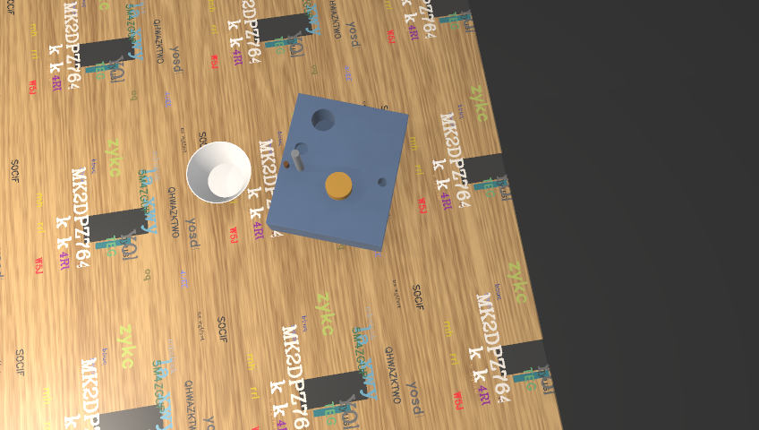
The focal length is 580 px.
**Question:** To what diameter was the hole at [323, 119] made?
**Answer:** ~3.1 cm.

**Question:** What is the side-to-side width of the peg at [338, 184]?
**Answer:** ~3.3 cm.

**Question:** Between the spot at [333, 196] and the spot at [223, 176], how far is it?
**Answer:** ~16.5 cm.

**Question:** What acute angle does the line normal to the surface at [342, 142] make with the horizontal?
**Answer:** ~90 deg.

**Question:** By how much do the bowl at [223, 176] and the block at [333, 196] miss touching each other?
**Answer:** ~3.3 cm.

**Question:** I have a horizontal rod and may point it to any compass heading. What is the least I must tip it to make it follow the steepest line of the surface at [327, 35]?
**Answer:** ~0 deg.

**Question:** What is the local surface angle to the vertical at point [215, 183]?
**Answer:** ~90 deg.

